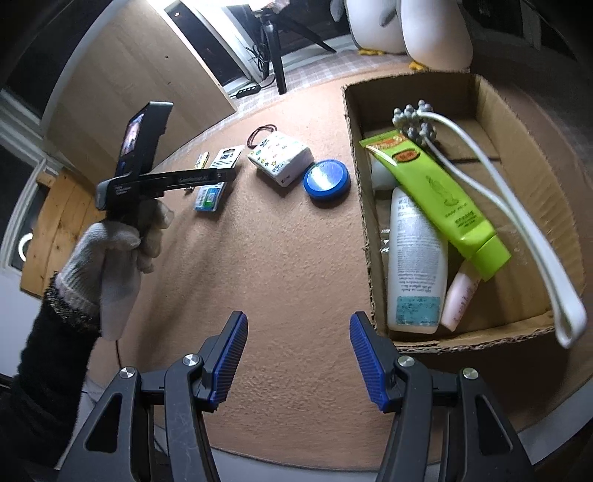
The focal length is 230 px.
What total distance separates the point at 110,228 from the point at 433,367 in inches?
12.21

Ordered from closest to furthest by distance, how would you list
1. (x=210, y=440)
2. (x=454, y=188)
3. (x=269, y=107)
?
(x=454, y=188)
(x=210, y=440)
(x=269, y=107)

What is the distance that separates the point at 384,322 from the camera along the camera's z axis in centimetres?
14.1

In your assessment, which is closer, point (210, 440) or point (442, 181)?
point (442, 181)

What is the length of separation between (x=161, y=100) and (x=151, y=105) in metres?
0.31

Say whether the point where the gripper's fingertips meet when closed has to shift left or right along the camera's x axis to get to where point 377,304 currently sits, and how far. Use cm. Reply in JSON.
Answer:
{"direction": "right", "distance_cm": 4.6}

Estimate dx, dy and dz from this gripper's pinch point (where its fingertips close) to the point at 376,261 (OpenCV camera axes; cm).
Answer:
(5.2, -3.4, 2.0)

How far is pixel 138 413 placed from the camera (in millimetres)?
47

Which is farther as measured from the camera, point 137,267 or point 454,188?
point 137,267

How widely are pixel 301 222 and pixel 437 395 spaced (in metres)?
0.20

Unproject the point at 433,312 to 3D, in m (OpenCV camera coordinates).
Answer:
(0.089, 0.036, 0.129)

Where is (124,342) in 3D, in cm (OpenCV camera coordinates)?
(-33.3, 16.1, 32.6)

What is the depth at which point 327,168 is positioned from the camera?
230 millimetres

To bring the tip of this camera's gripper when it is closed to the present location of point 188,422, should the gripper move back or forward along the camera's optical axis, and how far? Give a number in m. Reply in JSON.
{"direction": "back", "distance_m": 0.083}

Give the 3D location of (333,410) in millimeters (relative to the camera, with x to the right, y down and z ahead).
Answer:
(30, 130, 164)

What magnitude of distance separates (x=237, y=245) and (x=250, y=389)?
162mm

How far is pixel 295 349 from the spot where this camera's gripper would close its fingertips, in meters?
0.08

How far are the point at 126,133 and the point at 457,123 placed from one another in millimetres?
386

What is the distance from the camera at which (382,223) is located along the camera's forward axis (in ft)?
0.64

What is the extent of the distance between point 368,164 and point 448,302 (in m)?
0.15

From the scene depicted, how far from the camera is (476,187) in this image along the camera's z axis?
135 millimetres

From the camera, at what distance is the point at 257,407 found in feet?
0.63

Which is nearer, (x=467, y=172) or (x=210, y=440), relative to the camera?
(x=467, y=172)

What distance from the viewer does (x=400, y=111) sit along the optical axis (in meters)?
0.17

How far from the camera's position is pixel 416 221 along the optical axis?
150mm

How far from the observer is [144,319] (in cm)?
31.1

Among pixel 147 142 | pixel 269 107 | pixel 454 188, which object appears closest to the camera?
pixel 454 188
